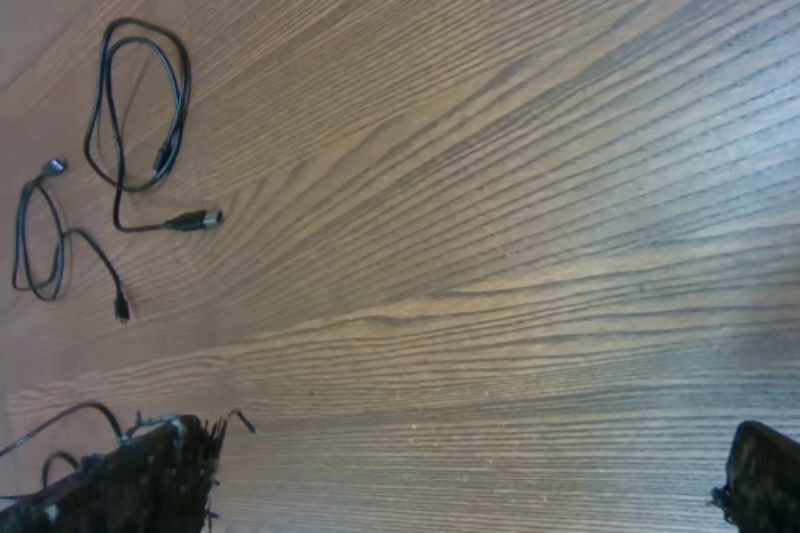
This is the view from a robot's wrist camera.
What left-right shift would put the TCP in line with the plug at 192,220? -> left: 0.252 meters
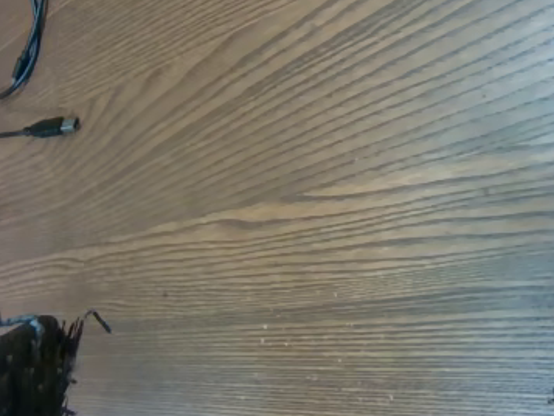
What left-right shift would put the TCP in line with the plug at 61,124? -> left: 0.237 meters
